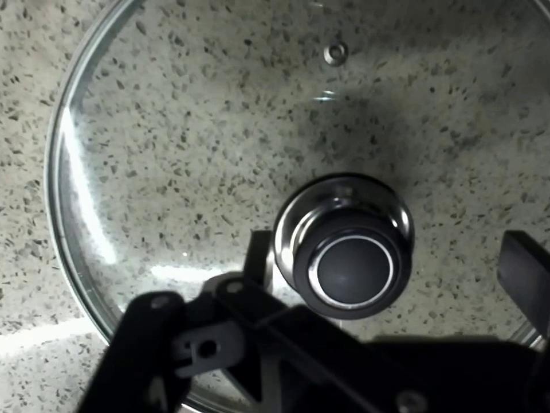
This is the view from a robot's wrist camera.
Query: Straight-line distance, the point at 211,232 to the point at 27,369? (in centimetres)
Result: ~13.2 cm.
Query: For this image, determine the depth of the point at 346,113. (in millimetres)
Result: ~193 mm.
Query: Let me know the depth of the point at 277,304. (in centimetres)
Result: ~10.6 cm.
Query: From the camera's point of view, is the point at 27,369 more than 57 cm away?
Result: No.
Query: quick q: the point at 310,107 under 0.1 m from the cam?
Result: No.
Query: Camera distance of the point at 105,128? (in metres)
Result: ~0.199 m.
